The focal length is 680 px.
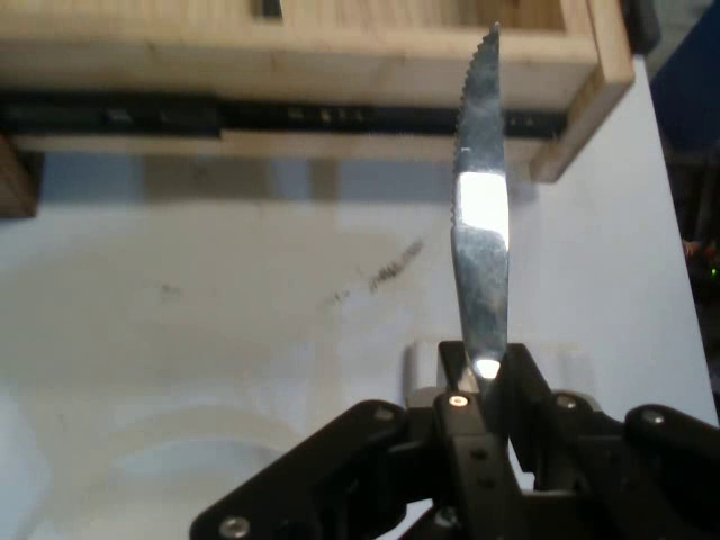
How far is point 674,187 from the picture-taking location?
2.498ft

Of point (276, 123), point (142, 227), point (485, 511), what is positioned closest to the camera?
point (485, 511)

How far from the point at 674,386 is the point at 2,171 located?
38.3 centimetres

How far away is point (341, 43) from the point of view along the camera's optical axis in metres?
0.318

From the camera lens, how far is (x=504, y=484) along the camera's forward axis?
0.105 m

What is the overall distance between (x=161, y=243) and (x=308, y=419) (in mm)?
130

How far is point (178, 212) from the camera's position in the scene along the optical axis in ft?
1.301

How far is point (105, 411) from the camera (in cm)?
34.7

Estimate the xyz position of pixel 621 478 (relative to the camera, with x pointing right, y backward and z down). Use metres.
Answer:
(0.040, -0.106, 0.032)

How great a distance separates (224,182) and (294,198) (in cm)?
4.2

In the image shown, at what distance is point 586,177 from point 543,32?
113 mm

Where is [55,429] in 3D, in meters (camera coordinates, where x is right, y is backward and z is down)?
(-0.151, -0.341, 0.079)

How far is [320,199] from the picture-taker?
412 millimetres

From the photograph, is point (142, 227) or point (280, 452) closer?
point (280, 452)

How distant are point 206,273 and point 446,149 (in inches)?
6.10

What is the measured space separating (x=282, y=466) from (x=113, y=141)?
0.290 meters

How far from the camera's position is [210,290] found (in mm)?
380

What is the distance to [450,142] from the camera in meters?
0.389

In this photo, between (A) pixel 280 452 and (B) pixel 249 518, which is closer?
(B) pixel 249 518

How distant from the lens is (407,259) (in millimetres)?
404

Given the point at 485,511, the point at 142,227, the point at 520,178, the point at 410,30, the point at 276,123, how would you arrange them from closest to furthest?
1. the point at 485,511
2. the point at 410,30
3. the point at 276,123
4. the point at 142,227
5. the point at 520,178

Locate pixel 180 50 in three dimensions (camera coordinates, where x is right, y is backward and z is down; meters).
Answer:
(-0.081, -0.310, -0.099)

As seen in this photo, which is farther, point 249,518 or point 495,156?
point 495,156
